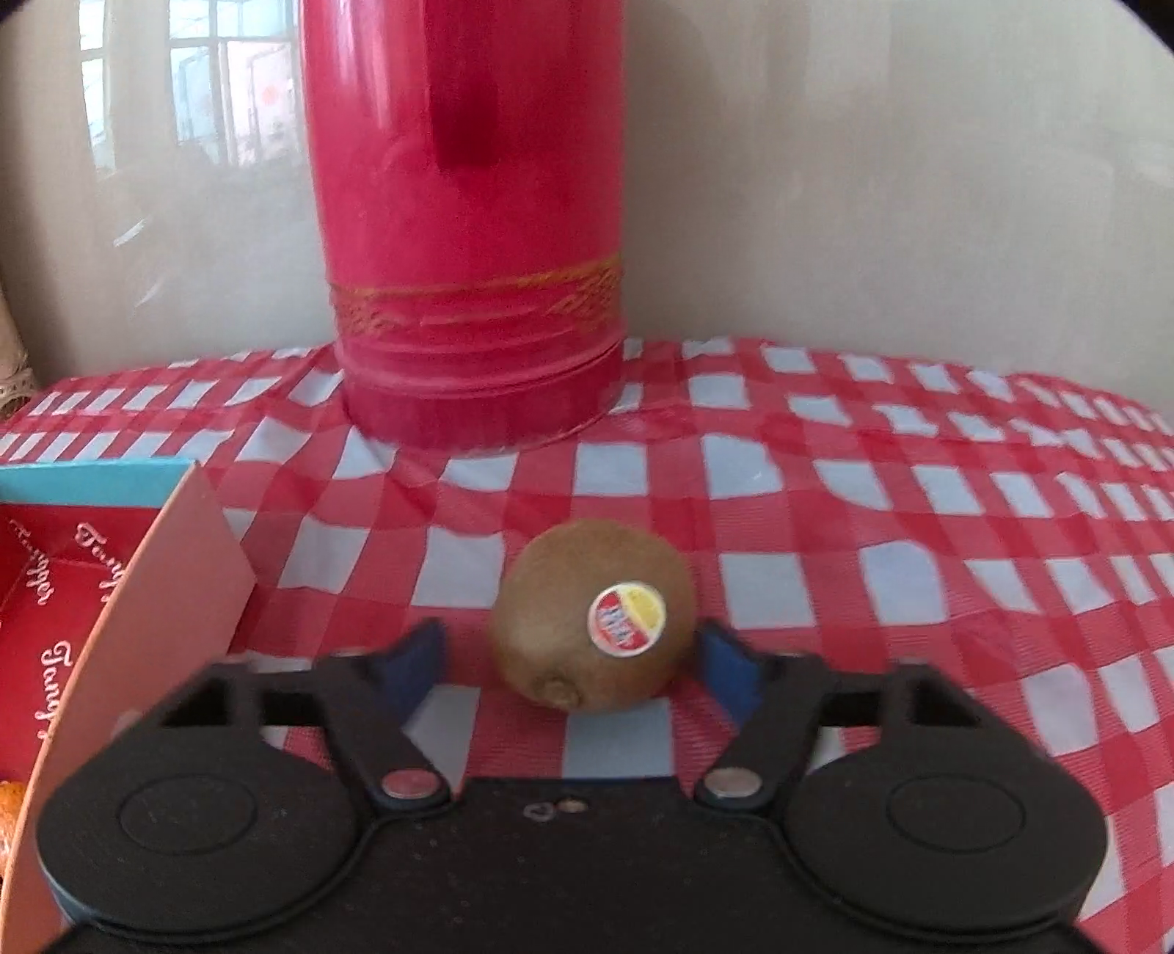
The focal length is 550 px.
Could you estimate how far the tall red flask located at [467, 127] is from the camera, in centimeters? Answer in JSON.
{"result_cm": 14.7}

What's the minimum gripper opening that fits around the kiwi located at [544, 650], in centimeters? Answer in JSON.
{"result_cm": 5.3}

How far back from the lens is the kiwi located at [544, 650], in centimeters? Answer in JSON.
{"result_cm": 12.7}

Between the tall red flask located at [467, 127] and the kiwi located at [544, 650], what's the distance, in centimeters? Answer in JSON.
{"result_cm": 16.2}

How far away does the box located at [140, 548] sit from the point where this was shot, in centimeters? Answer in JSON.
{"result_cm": 11.0}

